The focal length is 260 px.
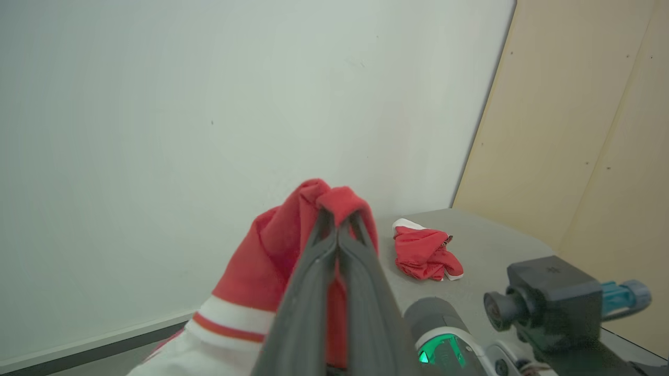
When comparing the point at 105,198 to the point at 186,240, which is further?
the point at 186,240

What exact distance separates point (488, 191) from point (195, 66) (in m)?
1.20

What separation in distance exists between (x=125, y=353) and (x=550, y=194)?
1.61 meters

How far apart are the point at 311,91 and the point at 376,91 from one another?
0.915 feet

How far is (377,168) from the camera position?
1041 millimetres

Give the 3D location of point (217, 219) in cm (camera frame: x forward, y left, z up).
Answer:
(67.5, 32.1, -5.0)

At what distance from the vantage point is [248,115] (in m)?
0.64

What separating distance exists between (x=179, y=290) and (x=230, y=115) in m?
0.48

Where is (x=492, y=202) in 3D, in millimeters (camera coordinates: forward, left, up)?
(1143, -712, -8)

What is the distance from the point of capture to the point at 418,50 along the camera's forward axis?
94.6 cm

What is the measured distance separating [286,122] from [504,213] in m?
1.05

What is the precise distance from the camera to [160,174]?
0.55 m

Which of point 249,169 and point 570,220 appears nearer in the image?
point 249,169

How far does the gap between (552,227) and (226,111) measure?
1496mm

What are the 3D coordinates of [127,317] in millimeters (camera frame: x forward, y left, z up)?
(601, 521, -291)

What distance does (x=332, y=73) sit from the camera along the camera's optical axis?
761 mm

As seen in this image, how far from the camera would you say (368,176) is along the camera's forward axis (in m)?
1.02

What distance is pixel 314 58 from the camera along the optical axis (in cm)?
70.6

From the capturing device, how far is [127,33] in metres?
0.44

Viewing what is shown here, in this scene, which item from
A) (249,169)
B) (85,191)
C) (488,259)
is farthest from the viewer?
(488,259)

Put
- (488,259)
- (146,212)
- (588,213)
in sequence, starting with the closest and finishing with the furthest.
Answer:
(146,212), (488,259), (588,213)

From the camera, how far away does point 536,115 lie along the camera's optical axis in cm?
100.2

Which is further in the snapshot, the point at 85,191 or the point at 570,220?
the point at 570,220
